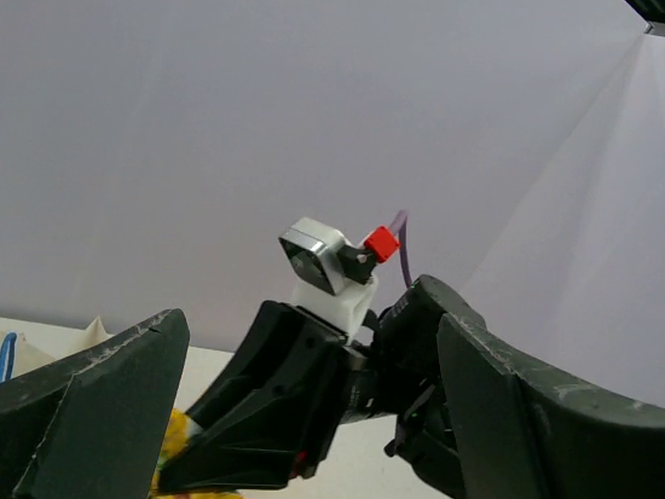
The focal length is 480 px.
dist the surface at (405, 0) to the surface at (554, 448) (centimeters) ... 83.6
dist the surface at (203, 216) to the surface at (454, 219) (centimeters) ... 54.1
dist the surface at (502, 417) to the surface at (39, 181) (centimeters) ... 80.3
farther-by the surface at (203, 216) vs the surface at (39, 181) (centimeters) ... 12.8
distance from camera to the surface at (405, 0) (centimeters) ... 78.1
lens-to-surface at (519, 215) distance (centimeters) ... 108.9
